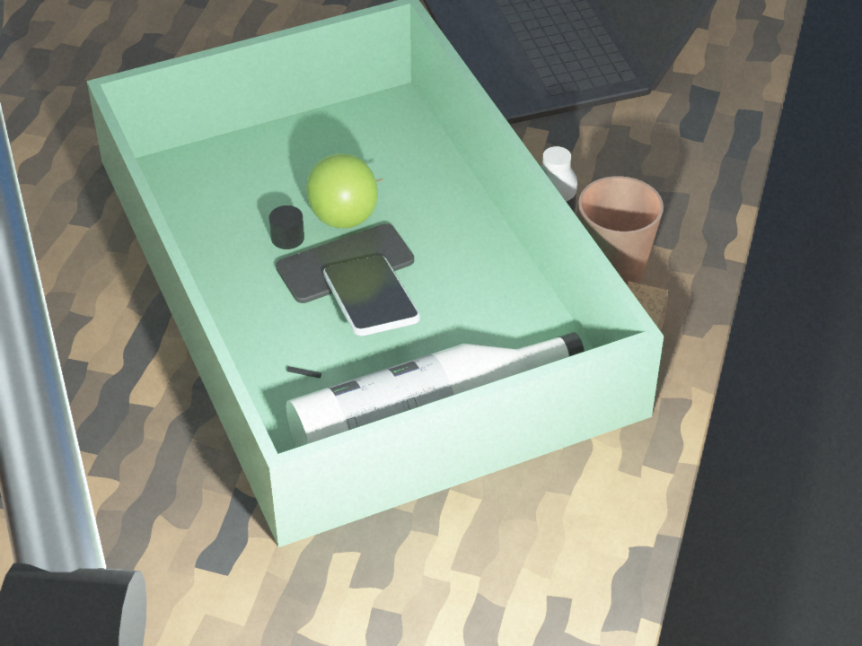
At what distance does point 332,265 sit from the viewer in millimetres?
1815

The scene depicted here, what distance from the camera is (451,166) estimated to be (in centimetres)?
193.9

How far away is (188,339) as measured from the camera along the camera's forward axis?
1.722 metres

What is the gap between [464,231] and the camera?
186.3 cm

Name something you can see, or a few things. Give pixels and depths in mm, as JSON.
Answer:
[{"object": "cylinder", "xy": [286, 227], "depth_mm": 1821}]

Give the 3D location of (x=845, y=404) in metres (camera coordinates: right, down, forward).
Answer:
(0.648, 0.127, 2.605)

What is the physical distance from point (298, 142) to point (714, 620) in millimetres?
914

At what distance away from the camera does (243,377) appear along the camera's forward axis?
171.5 cm

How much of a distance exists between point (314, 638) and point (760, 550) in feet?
3.548

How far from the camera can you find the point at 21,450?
3.551 ft

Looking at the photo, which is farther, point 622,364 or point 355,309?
point 355,309

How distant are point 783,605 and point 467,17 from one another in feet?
3.069

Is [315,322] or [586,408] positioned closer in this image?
[586,408]

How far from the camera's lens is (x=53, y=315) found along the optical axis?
1779mm

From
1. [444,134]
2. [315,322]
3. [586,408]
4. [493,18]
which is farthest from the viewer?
[493,18]

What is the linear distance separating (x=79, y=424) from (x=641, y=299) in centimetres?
58.9

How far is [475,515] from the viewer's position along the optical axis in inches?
62.89

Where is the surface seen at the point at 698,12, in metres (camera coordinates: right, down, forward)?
(0.315, -0.367, 1.967)
